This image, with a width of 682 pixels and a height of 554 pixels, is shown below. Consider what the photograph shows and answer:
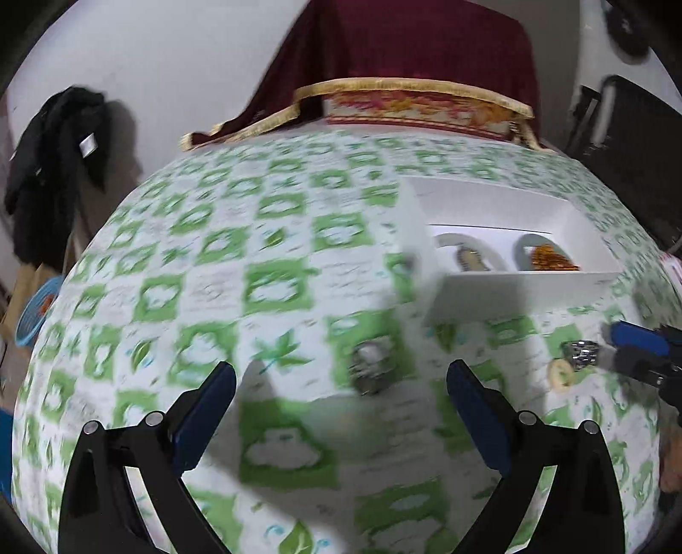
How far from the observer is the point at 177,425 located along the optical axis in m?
0.063

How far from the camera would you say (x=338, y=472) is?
0.094 metres

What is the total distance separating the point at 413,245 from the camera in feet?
0.510

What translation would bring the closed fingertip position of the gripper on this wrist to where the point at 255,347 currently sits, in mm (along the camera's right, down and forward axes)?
(-46, -4, 3)

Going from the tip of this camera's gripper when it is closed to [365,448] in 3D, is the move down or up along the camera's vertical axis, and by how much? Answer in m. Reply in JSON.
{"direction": "down", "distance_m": 0.036}

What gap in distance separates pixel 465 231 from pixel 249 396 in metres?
0.199

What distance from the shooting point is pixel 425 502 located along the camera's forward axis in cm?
8.3

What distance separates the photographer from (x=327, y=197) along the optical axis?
0.750 ft

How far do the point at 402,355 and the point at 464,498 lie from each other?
0.084m

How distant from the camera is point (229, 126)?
393mm

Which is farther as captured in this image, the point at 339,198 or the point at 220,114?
the point at 220,114

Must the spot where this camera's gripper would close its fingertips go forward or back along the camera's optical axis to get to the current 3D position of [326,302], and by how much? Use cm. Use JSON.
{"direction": "forward", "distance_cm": 2.2}

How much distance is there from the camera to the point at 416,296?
0.155 meters

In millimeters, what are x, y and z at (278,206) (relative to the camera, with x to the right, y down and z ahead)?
(-56, -74, 221)

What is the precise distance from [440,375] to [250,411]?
0.097 meters

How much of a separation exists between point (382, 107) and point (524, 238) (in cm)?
38.6

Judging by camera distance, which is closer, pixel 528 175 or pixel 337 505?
pixel 337 505

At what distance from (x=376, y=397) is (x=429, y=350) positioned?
39 millimetres

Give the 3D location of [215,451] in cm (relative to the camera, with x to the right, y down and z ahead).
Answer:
(-6.0, 7.6, 9.6)

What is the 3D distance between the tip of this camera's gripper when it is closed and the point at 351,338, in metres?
0.013

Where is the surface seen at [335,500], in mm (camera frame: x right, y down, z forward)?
(-3, 91, 86)

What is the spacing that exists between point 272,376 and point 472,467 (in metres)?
0.110

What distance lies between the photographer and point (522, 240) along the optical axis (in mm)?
184

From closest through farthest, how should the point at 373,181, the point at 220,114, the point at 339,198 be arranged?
1. the point at 339,198
2. the point at 373,181
3. the point at 220,114

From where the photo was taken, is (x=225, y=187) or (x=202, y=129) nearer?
(x=225, y=187)

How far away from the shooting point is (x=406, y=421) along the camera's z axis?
11.0 centimetres

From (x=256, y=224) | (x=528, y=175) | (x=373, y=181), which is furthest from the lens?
(x=528, y=175)
